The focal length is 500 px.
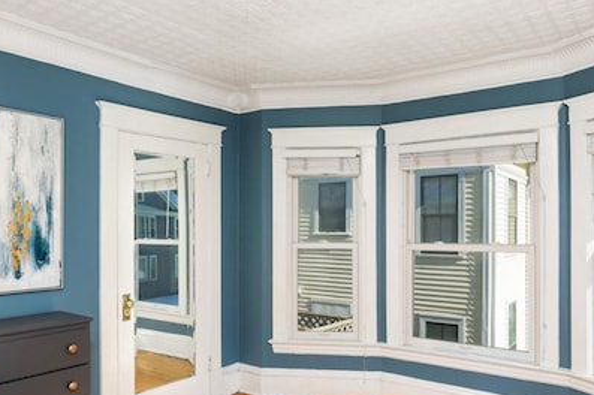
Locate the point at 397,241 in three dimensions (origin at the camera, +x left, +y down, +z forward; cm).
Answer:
(-79, 35, 389)

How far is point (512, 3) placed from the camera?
2613mm

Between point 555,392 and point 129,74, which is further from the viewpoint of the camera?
point 129,74

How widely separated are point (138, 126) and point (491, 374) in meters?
3.03

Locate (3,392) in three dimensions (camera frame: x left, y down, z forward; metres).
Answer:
(1.41, 0.95, 2.53)

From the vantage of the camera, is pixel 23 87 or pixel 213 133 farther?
pixel 213 133

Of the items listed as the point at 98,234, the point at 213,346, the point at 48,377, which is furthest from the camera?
the point at 213,346

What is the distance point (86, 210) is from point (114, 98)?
2.58ft

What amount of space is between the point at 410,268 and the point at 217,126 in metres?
1.94

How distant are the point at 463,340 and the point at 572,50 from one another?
7.07 feet

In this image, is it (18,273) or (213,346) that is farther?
(213,346)

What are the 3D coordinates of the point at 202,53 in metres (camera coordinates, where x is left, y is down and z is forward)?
(0.61, -0.95, 3.49)

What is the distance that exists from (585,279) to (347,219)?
6.10ft

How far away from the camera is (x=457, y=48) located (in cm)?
326

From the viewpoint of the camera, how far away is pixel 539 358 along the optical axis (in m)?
3.20

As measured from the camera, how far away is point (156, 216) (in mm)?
3799

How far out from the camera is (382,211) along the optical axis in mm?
3985

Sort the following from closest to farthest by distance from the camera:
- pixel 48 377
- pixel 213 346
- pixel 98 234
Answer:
pixel 48 377 → pixel 98 234 → pixel 213 346

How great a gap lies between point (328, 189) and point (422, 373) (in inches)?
65.5

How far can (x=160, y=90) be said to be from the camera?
3854 mm

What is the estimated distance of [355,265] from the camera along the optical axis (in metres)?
4.07

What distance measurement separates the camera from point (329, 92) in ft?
13.5

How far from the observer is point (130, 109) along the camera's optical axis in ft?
11.9
